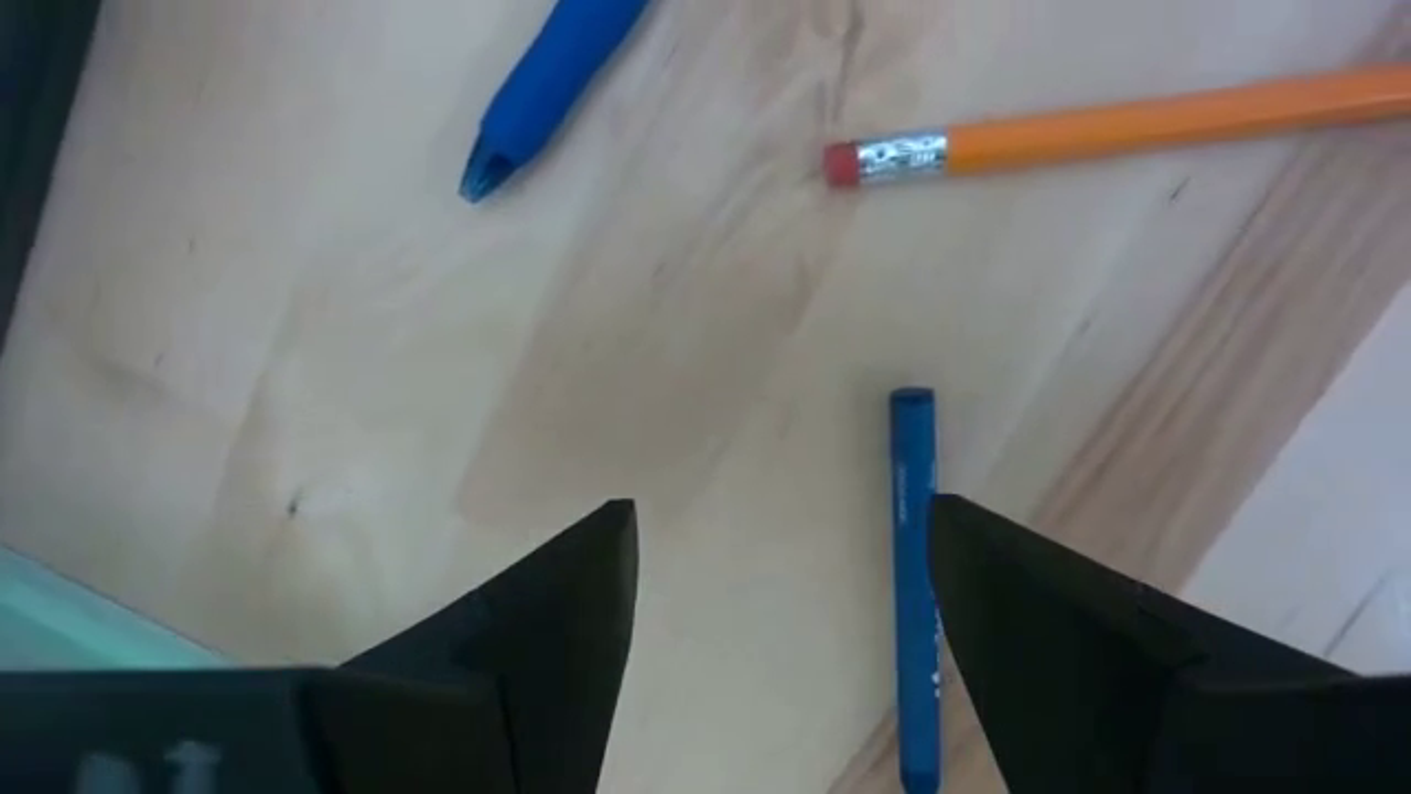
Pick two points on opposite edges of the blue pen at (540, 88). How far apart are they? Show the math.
Real size ≈ 1.1 cm
Endpoints: (514, 71), (569, 108)
Size in the image = √((569 - 514)² + (108 - 71)²) = 66 px
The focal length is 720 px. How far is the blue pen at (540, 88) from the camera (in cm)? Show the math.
Depth = focal length × real size / size in the image = 720 × 1.1 / 66 = 12.0 cm
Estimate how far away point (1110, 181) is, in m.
0.12
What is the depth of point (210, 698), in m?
0.04
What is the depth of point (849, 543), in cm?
13.5
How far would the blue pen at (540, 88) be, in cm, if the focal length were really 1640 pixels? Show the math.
Depth = focal length × real size / size in the image = 1640 × 1.1 / 66 = 27.3 cm
